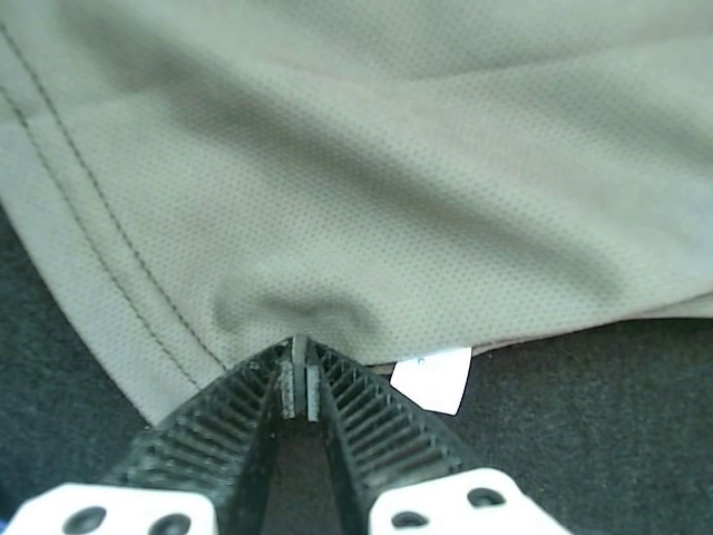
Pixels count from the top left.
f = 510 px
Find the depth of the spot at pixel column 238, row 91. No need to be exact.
Estimated at 144 millimetres.
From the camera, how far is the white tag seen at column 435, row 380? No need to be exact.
Looks like 152 millimetres.
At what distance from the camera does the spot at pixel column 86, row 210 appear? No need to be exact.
It's 148 millimetres away.
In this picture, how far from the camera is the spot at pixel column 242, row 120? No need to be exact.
Roughly 147 millimetres.
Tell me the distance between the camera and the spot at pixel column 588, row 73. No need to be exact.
About 151 millimetres.
